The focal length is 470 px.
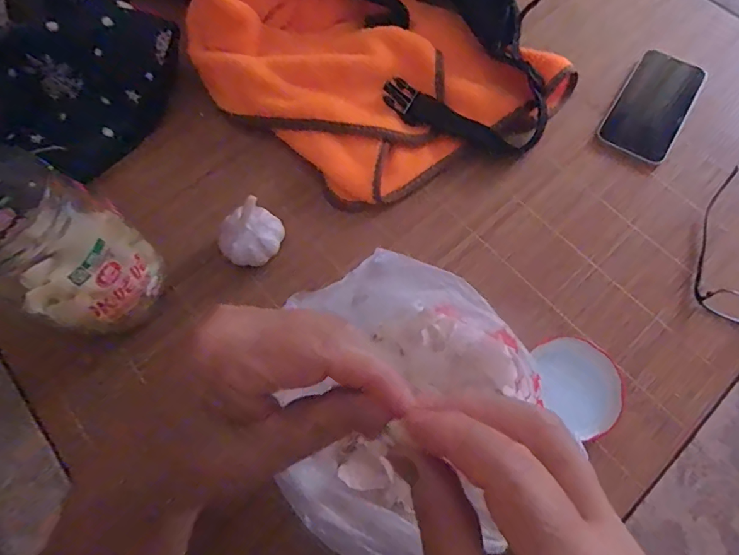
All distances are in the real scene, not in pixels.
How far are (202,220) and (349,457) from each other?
267 millimetres

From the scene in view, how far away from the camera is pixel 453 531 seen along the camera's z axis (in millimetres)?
166

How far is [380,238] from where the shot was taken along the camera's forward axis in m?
0.449

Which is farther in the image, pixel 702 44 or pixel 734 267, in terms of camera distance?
pixel 702 44

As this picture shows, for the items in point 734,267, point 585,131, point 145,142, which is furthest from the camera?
point 145,142

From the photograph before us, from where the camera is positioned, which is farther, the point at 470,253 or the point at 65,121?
the point at 65,121

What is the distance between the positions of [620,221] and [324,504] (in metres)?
0.359

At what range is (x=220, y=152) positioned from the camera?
1.641 feet

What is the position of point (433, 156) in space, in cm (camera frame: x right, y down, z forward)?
(6.6, -12.2, 46.6)

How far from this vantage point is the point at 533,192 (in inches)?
17.66

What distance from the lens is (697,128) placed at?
1.497 feet

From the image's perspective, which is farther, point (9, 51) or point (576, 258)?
point (9, 51)

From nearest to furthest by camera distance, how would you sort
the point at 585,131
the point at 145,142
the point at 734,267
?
the point at 734,267 < the point at 585,131 < the point at 145,142

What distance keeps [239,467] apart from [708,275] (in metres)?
0.449

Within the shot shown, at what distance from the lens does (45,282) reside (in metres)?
0.373

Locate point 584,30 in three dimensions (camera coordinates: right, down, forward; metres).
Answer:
(0.256, -0.293, 0.533)

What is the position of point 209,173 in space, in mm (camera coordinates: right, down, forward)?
(-161, -106, 494)

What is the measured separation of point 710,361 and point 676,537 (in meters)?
0.144

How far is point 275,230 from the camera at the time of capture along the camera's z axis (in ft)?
1.417

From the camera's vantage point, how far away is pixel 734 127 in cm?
45.5

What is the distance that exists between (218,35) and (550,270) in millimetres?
391

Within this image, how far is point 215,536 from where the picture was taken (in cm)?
38.6

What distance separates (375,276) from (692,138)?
36.9 centimetres
